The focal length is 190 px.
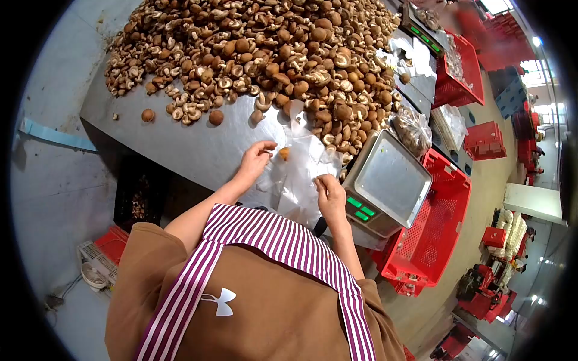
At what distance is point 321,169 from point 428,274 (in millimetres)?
929

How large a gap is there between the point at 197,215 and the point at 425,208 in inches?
49.94

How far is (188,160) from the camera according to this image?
580 mm

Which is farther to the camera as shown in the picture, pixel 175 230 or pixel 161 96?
pixel 161 96

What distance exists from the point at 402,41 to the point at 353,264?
99.2 centimetres

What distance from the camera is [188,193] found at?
4.336ft

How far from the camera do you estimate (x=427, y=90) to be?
70.1 cm

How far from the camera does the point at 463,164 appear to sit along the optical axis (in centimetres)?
165.2

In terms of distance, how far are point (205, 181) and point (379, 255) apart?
2.642 feet

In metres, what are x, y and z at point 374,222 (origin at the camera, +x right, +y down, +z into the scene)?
(0.311, 0.161, 0.649)

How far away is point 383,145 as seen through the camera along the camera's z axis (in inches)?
22.19

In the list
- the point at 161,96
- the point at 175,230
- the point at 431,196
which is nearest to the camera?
the point at 175,230

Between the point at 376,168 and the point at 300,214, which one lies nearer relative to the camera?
the point at 376,168

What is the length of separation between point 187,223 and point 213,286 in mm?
207

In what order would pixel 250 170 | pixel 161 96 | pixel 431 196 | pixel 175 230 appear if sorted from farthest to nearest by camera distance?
pixel 431 196 → pixel 161 96 → pixel 250 170 → pixel 175 230

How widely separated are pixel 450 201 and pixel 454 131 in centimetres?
127.4

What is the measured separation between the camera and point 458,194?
2.438 ft

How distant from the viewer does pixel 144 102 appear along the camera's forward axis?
0.525 m

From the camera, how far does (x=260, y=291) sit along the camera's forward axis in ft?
0.636

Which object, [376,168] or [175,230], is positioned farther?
[376,168]

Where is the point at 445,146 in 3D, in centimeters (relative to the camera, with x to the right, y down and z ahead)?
(173.3, -38.0, 154.0)

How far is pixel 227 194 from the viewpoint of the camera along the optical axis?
40.0 centimetres

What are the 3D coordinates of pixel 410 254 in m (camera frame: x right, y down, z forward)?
(0.777, 0.494, 0.972)
